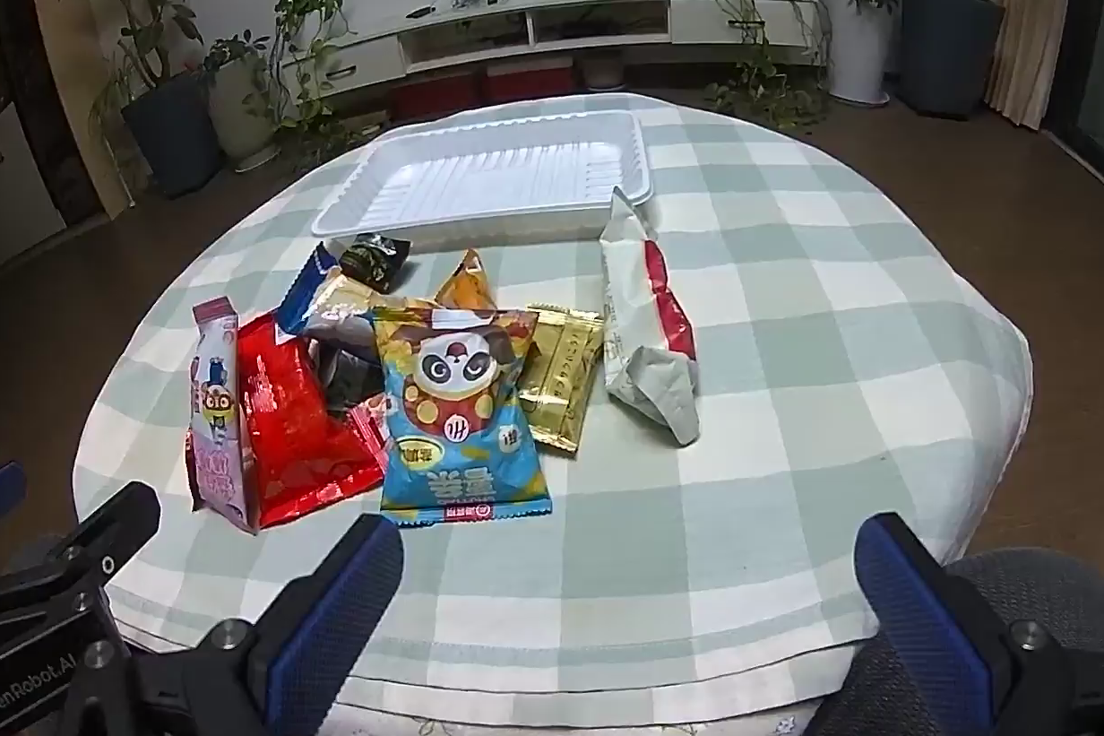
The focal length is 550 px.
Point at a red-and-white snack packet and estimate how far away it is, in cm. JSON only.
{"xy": [652, 372], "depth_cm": 24.5}
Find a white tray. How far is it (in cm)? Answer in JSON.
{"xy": [523, 177], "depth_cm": 46.4}
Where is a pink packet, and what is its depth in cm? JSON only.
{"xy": [219, 461], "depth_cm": 21.9}
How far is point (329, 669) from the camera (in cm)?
7.0
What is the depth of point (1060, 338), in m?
0.978
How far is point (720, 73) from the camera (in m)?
1.906
